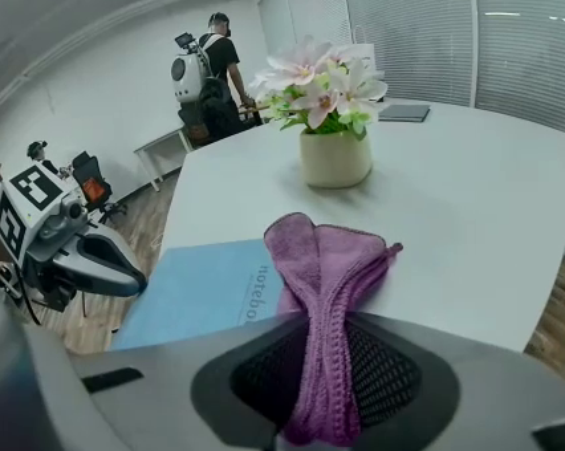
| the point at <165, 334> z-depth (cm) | 17.1 |
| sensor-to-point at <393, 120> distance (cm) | 47.6 |
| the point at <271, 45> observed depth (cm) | 274.5 |
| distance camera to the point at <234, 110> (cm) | 104.5 |
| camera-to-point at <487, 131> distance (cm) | 29.2 |
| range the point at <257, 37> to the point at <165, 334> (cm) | 429.1 |
